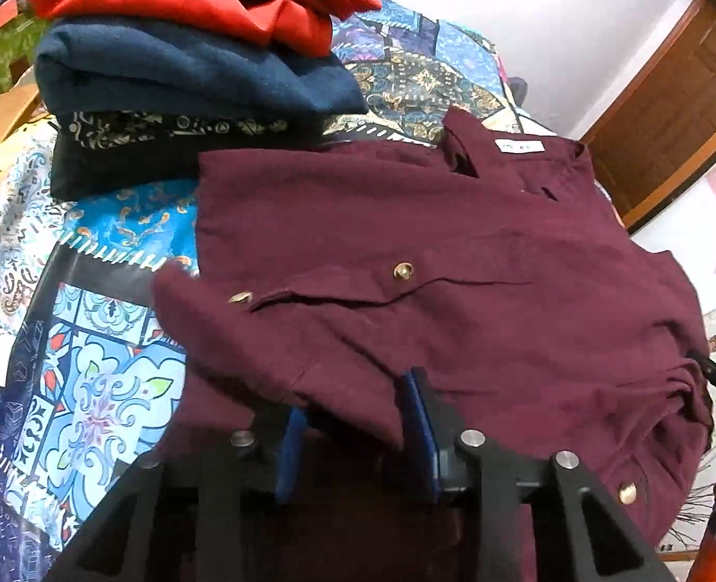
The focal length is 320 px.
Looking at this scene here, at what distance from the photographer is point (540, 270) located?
7.51 inches

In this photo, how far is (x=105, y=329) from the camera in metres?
0.18

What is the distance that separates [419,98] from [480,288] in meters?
0.25

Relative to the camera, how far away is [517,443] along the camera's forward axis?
133 millimetres

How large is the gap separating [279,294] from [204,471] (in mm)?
106

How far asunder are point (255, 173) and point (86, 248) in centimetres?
15.9

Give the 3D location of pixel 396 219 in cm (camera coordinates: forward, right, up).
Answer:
(20.8, 2.6, 4.7)

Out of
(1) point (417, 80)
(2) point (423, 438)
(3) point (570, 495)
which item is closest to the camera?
(3) point (570, 495)

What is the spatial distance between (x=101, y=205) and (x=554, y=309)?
0.36 meters

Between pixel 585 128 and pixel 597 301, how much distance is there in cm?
230.8

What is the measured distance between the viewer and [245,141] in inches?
9.58

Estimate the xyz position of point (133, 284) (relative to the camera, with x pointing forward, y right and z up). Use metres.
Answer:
(0.198, -0.168, 0.006)

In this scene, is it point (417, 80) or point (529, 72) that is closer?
point (417, 80)

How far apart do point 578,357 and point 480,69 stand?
0.70 meters

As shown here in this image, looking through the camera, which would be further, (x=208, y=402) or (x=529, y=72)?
(x=529, y=72)

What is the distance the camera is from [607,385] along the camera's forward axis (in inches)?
5.87

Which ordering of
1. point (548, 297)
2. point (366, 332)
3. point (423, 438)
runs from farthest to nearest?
point (548, 297), point (366, 332), point (423, 438)

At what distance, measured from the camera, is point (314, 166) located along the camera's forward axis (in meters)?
0.20

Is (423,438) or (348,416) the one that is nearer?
(423,438)

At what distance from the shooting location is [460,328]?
159mm

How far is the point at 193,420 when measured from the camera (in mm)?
120

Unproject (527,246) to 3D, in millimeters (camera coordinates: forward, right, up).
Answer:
(202, 119, 31)

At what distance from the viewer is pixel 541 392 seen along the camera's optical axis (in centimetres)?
14.7
